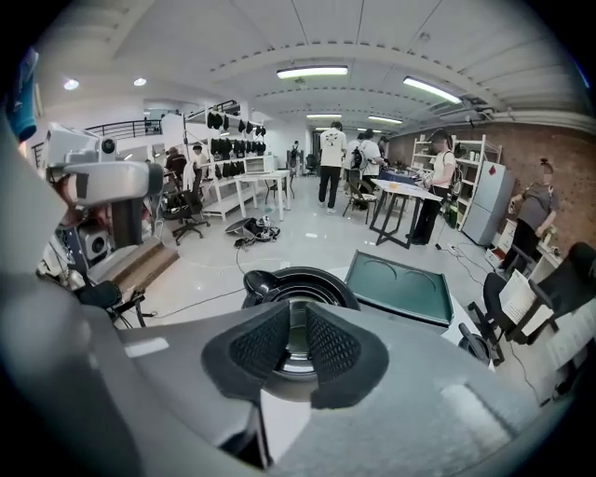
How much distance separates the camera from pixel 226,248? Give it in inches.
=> 67.9 inches from the camera.
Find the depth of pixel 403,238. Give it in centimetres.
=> Around 179.7 centimetres.
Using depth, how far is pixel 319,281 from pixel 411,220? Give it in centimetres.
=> That's roughly 311.8 centimetres.
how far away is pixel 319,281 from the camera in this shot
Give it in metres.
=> Estimated at 0.132 metres.
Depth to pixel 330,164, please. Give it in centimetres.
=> The camera is 227.2 centimetres from pixel 330,164.
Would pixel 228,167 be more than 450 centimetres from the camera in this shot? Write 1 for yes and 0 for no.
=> 0
